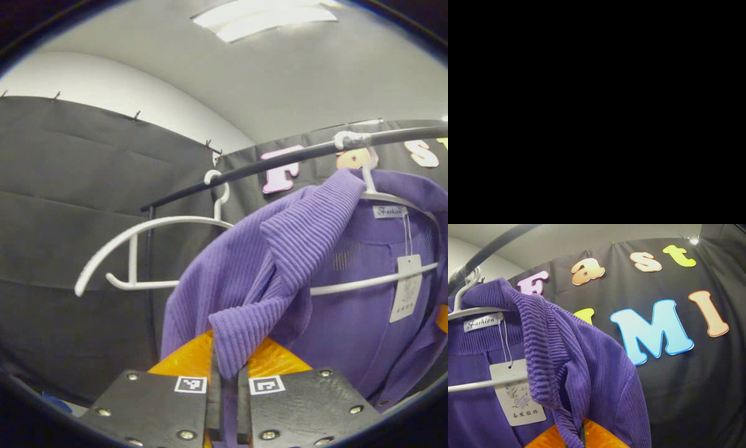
Prompt: how far past the point at (499, 363) is the point at (577, 234), depth-wise
Give it in cm.
Response: 176.6

Prompt: Report the point-to-point distance between the point at (511, 280) and the point at (644, 378). Give it in cm.
Response: 124.1

Prompt: What distance is the point at (656, 348) from the camera at in cm?
Response: 60.5

Prompt: Which object has the greater depth, the point at (488, 382) or the point at (540, 442)?
Response: point at (488, 382)

Prompt: Estimate, in the real 3D scene, the distance from the point at (577, 234) to the point at (656, 348). Give it in cm.
Response: 237.0

Prompt: What's the depth of the point at (644, 378) in this frame in cm?
Response: 57.3

Prompt: Is the point at (511, 280) more than 50 cm from where the picture was taken? Yes or no?
Response: Yes

Prompt: Next, the distance between the point at (488, 382) and the point at (499, 363). Give it in cm.
Response: 2.6

